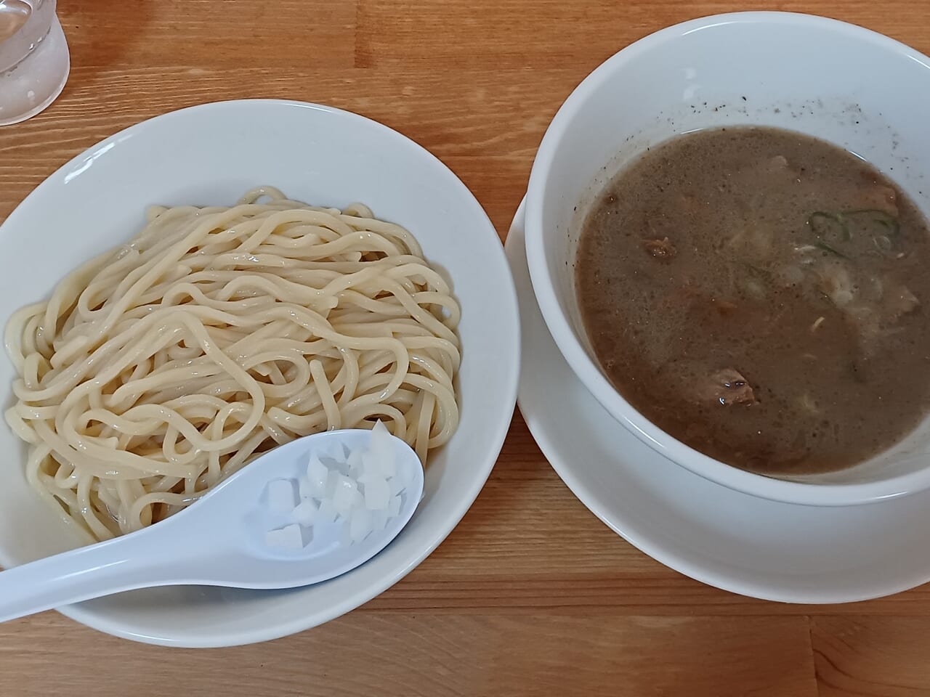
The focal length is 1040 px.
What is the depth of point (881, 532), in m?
0.374
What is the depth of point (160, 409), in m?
0.404
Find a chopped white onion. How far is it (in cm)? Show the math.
Position in the image: (341, 491)
Endpoints: (265, 534), (405, 462)
Apparent size = √((405 - 265)² + (534 - 462)²) = 157 px
True size ≈ 5.7 cm
Depth = focal length · true size / apparent size = 1040 · 5.7 / 157 = 37.8 cm
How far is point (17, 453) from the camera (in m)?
0.398
